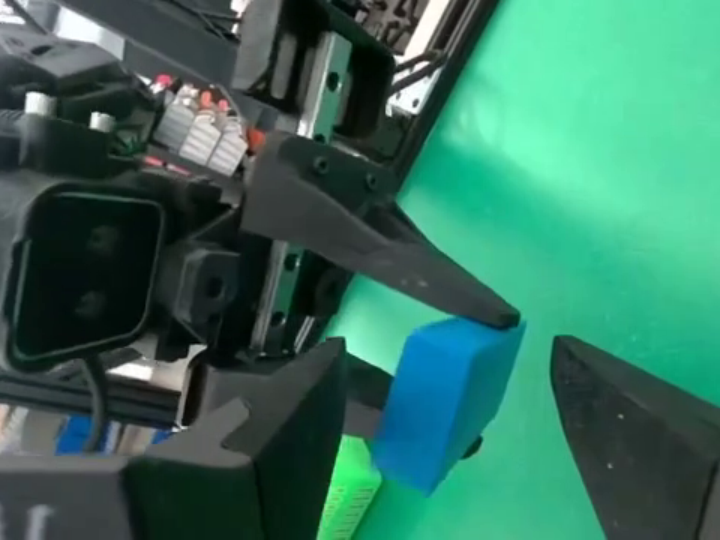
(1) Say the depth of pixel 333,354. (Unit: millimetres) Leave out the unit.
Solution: 93
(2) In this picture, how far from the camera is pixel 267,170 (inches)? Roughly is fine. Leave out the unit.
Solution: 5
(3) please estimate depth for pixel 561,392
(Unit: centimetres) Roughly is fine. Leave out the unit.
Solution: 9
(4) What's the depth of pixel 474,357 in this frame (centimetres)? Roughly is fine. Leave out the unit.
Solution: 10
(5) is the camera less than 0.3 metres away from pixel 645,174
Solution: yes
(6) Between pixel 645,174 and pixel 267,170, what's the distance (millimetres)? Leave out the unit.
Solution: 191
